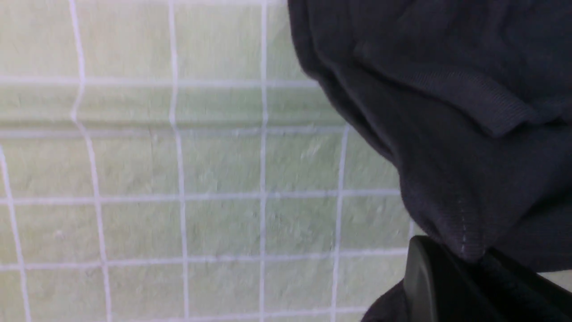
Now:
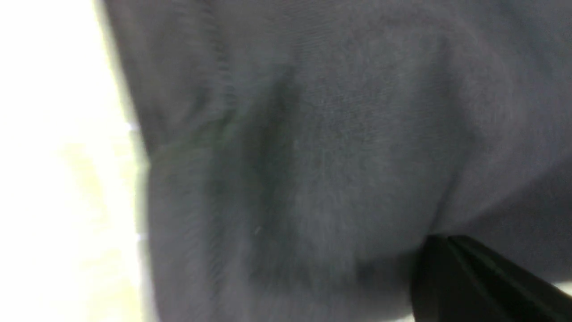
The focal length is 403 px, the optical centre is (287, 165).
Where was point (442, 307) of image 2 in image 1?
on the gripper
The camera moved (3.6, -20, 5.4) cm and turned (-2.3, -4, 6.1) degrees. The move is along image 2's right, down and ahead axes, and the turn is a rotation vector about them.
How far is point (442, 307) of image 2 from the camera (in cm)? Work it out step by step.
Match in image 1: it moves with the camera, so can't triangulate
Depth by eye ≈ 9.3 cm
